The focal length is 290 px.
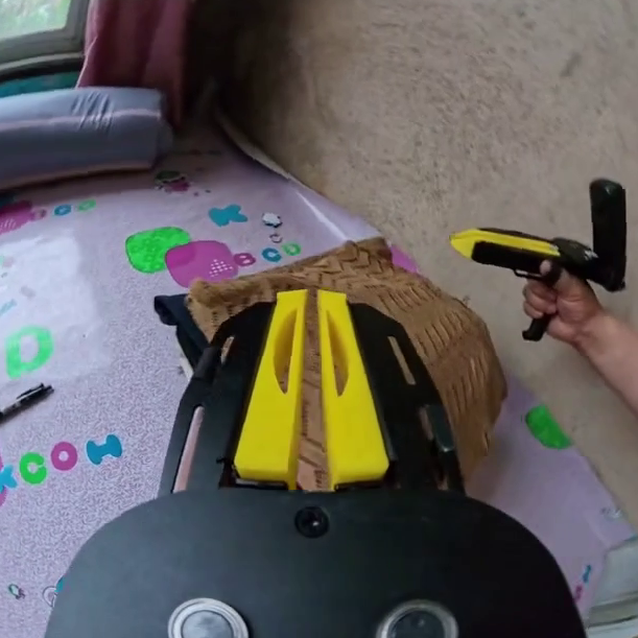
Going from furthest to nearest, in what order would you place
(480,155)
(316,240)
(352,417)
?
(316,240), (480,155), (352,417)

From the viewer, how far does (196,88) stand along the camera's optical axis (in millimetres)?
985

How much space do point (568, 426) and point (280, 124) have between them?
125.3 centimetres

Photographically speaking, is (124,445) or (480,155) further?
(480,155)

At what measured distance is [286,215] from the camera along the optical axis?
31.99 inches

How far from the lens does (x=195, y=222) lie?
0.69 metres

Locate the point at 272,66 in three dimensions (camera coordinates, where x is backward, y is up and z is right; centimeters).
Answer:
(-79.6, 88.8, -17.4)

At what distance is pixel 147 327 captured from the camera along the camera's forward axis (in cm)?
48.6

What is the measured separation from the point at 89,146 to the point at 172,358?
673 mm

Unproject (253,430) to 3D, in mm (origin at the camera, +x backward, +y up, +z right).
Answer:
(-72, -29, -17)

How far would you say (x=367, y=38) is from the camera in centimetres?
54.7

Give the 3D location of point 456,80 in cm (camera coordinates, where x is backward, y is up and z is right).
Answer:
(-46.5, 51.3, 30.0)

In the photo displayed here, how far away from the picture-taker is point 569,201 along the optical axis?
41.0cm

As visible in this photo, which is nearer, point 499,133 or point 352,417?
point 352,417

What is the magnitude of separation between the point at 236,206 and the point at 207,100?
738 millimetres

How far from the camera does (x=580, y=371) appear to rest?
50.4 centimetres

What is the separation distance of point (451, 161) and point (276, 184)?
56.5 cm

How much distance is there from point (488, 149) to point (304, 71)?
0.63 meters

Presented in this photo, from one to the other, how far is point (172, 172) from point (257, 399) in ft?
3.18

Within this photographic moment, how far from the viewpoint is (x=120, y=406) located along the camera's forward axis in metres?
0.39

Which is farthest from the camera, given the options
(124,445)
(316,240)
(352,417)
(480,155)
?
(316,240)

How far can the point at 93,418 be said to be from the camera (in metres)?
0.36

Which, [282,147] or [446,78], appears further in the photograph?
[282,147]
